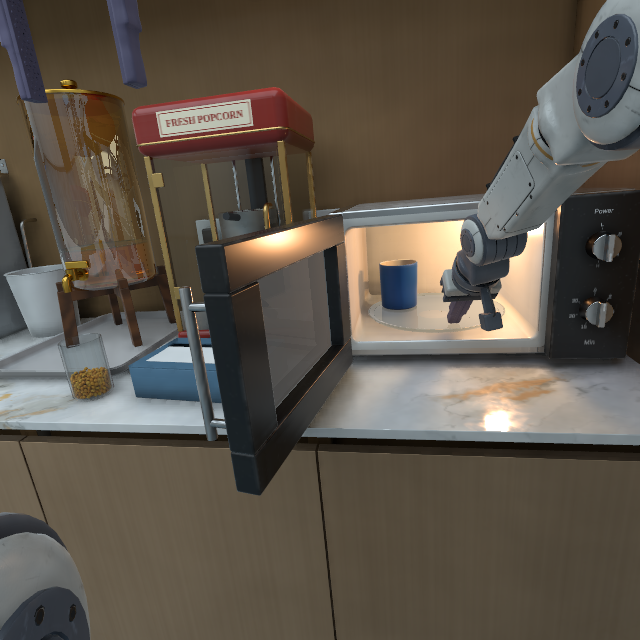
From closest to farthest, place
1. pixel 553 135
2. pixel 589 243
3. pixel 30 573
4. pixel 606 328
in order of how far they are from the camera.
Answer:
1. pixel 30 573
2. pixel 553 135
3. pixel 589 243
4. pixel 606 328

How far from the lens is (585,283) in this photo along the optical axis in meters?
0.621

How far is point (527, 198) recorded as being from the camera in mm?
399

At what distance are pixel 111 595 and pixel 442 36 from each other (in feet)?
4.218

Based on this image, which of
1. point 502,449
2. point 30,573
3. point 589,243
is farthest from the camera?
point 589,243

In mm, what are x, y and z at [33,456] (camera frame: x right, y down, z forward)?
(-465, 222, 670)

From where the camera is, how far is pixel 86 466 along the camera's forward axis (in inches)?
25.82

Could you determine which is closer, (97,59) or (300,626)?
(300,626)

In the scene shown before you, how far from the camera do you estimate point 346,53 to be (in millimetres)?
931

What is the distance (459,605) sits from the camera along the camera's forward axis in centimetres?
60.9

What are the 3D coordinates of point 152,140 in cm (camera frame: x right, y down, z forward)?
(-29.2, -31.3, 72.0)

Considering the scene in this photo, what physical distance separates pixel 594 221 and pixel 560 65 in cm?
49.3

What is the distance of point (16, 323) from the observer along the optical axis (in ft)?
3.787

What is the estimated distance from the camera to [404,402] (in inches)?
23.72

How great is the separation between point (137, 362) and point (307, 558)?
0.415 m

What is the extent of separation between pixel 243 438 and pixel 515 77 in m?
0.944

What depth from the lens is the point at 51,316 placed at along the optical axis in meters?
1.085

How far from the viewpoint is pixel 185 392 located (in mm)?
661

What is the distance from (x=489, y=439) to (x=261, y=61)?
946 millimetres

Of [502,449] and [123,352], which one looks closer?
[502,449]

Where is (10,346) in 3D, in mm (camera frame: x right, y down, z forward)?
(-784, 67, 1045)

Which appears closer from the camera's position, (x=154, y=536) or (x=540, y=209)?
(x=540, y=209)

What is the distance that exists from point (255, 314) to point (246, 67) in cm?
83.5
